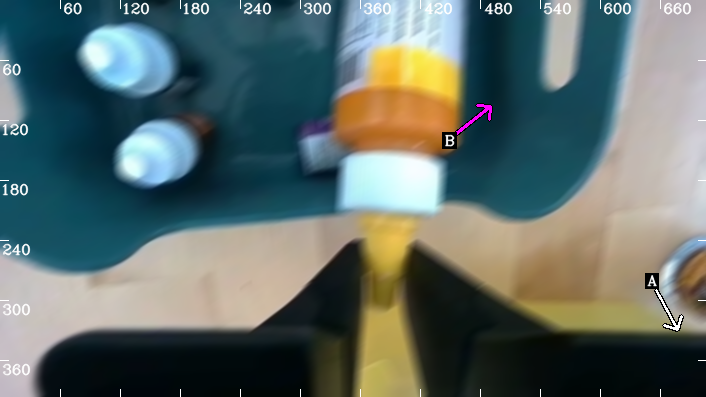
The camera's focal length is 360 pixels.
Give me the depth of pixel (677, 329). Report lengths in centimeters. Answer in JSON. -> {"answer_cm": 16.5}
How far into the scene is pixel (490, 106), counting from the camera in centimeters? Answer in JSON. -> {"answer_cm": 13.4}
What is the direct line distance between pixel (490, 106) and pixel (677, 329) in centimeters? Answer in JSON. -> {"answer_cm": 14.1}
